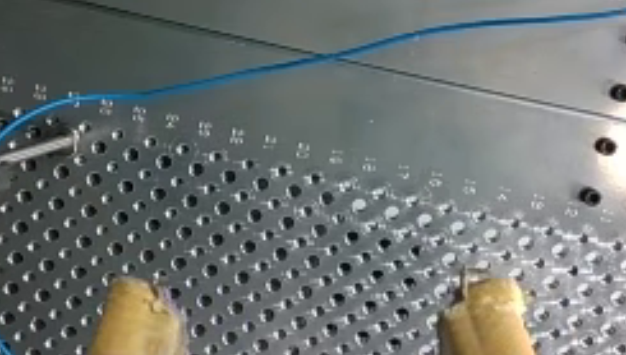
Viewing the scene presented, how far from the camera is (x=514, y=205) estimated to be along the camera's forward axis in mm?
449

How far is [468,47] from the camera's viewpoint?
43.6 centimetres

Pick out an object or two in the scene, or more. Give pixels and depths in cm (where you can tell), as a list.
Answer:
- thin blue cable [425,31]
- perforated table [335,241]: 46.0 cm

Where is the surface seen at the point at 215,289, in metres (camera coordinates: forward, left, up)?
(0.470, 0.060, -0.069)

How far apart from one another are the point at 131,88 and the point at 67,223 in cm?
9.3

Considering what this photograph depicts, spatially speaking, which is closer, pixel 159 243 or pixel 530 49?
pixel 530 49

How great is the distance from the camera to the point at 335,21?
439 mm

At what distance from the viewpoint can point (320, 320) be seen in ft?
1.538

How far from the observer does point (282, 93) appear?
0.447 metres

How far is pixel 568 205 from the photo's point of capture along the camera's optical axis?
1.467ft

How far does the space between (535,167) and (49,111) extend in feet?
0.941

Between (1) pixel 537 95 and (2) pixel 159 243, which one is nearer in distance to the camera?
(1) pixel 537 95

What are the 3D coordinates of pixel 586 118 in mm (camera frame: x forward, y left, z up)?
(438, -154, 33)

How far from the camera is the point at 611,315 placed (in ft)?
1.497

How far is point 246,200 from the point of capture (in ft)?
1.508

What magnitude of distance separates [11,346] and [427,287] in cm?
26.5

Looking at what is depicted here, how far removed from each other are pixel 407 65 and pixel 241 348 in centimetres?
20.0
